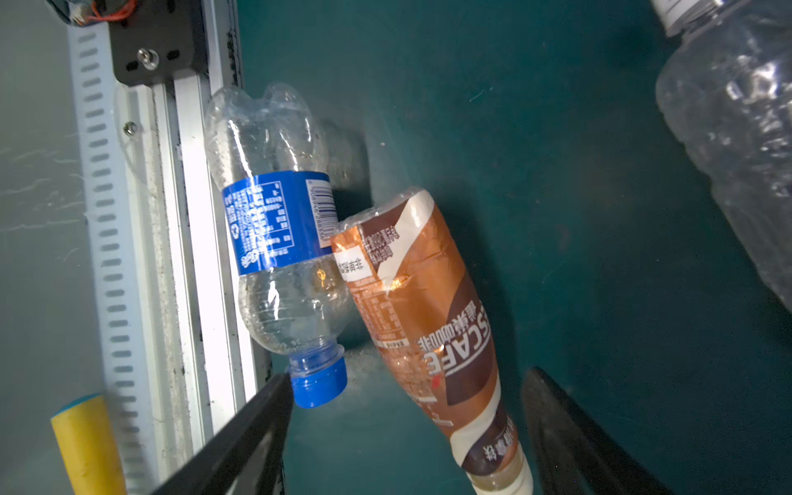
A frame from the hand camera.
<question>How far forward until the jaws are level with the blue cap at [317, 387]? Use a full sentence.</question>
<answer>Counting only the direction the gripper points, the blue cap at [317, 387] is ahead of the jaw tips by 2.8 cm.</answer>
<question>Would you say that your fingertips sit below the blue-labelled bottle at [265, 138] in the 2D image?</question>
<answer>Yes.</answer>
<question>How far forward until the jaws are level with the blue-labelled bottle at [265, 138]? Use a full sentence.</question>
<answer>Counting only the direction the gripper points, the blue-labelled bottle at [265, 138] is ahead of the jaw tips by 8.0 cm.</answer>
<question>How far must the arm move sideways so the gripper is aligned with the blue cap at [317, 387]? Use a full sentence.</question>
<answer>The side offset from the fingertips to the blue cap at [317, 387] works out to 3.8 cm left.</answer>
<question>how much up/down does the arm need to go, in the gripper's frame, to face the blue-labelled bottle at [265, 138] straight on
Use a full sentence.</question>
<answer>In the gripper frame, the vertical correction needed to align with the blue-labelled bottle at [265, 138] is 6.2 cm up.</answer>
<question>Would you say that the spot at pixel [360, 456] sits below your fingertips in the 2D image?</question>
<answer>Yes.</answer>
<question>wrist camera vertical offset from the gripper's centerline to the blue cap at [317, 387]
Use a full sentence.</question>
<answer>In the wrist view, the vertical jog that puts the tool tip in line with the blue cap at [317, 387] is 4.0 cm down.</answer>
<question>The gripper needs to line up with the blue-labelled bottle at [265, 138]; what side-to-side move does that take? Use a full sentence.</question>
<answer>The horizontal offset in the image from the tool tip to the blue-labelled bottle at [265, 138] is 6.3 cm left.</answer>
